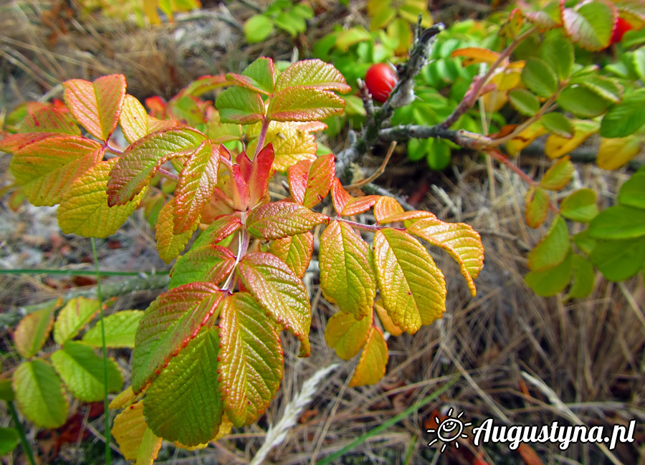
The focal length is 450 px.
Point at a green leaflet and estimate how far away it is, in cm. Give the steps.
Pixel: (247, 358)
Edge pixels: (244, 292), (250, 423)
Span in pixels = sqrt((250 - 244)**2 + (423 - 292)**2) = 131 px
Real span ~ 4.0 cm
Depth = focal length * real span / span in pixels = 450 * 4.0 / 131 = 13.7 cm
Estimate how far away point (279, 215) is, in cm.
14.8
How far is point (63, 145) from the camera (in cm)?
16.5
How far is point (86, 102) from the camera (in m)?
0.172
